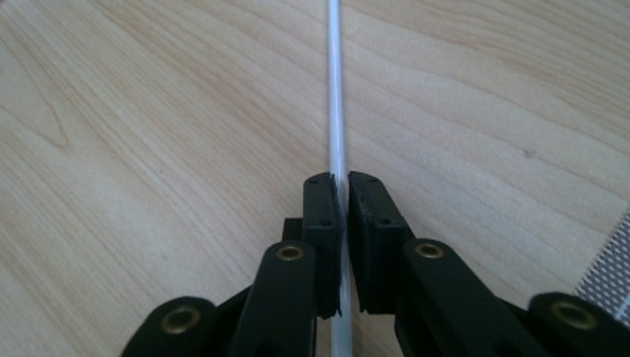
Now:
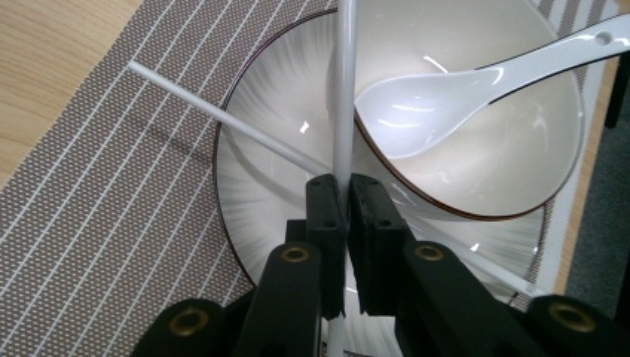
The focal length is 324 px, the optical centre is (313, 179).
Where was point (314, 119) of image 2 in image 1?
out of view
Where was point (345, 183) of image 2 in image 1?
moved
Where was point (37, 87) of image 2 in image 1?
[626, 118]
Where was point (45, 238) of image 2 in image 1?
out of view
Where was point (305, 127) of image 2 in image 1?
out of view
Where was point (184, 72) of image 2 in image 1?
out of view
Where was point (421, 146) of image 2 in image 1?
out of view
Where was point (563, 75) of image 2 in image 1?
out of view
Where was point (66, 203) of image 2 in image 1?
out of view
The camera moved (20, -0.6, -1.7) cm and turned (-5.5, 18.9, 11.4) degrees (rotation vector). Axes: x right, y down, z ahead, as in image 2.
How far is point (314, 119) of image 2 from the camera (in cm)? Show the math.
In image 1: out of view, so can't triangulate
Estimated depth: about 18.3 cm
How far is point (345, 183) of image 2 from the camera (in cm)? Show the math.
In image 1: it moved, so can't triangulate
Estimated depth: about 10.1 cm
